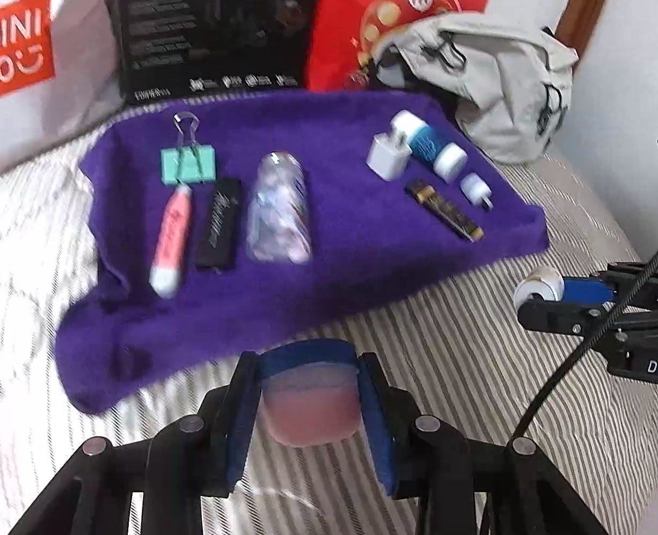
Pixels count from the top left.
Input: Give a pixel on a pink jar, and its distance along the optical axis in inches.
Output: (310, 412), 4.1 in
